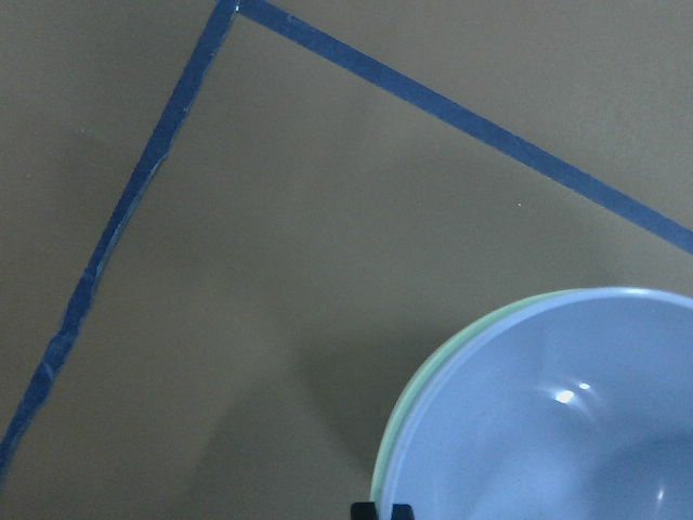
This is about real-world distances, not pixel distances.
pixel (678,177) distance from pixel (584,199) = 1.9 in
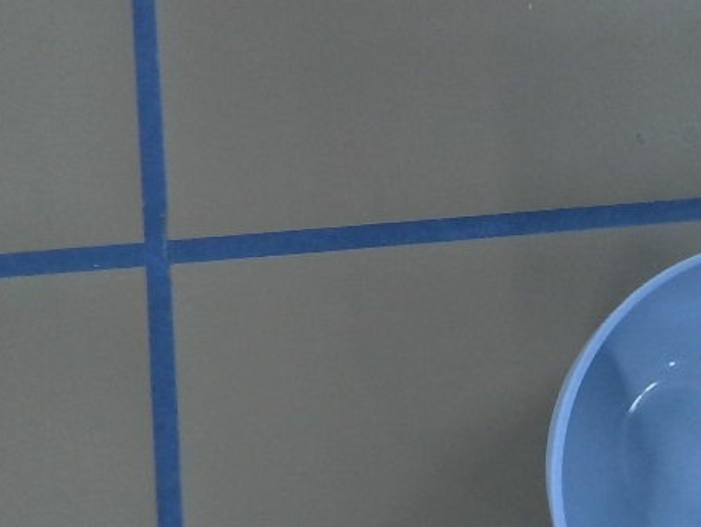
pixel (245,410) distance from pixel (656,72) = 8.8 in
